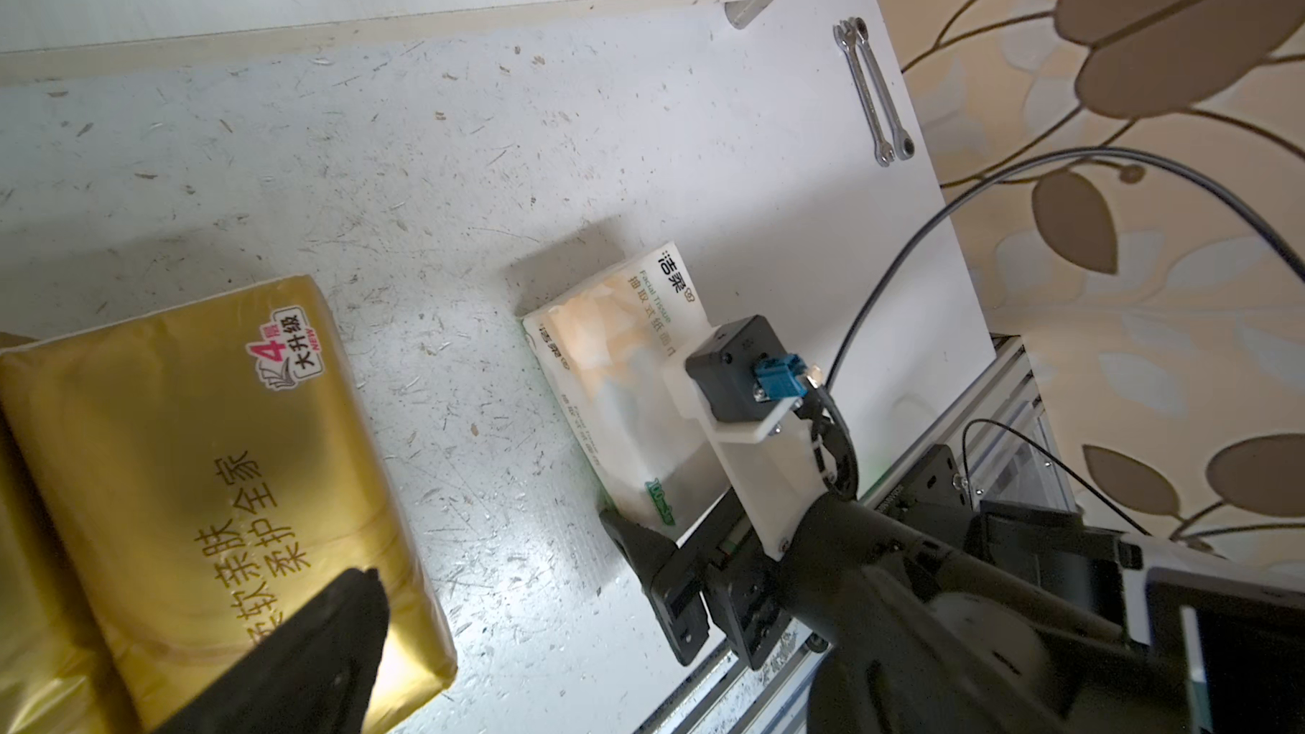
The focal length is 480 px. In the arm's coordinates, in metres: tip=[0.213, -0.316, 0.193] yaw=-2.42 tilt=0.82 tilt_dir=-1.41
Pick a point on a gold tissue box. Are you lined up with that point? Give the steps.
Gold tissue box: pixel (192, 431)
Going straight down, the gripper lands at: (442, 490)
Offset right in the picture: about -0.089 m
Offset up in the picture: about 0.029 m
Picture right, in the arm's axes = (cos(yaw), sin(yaw)) = (cos(-2.42), sin(-2.42)) = (-0.751, -0.661)
Picture up, in the arm's axes = (-sin(yaw), cos(yaw)) = (0.661, -0.751)
Move = offset right * picture right + offset up * picture up = -0.089 * (-0.751, -0.661) + 0.029 * (0.661, -0.751) = (0.086, 0.037) m
New position = tip + move = (0.213, -0.316) + (0.086, 0.037) = (0.299, -0.279) m
Distance to move = sqrt(0.086^2 + 0.037^2) = 0.094 m
Lined up (within 0.02 m)? 0.094 >= 0.02, so no
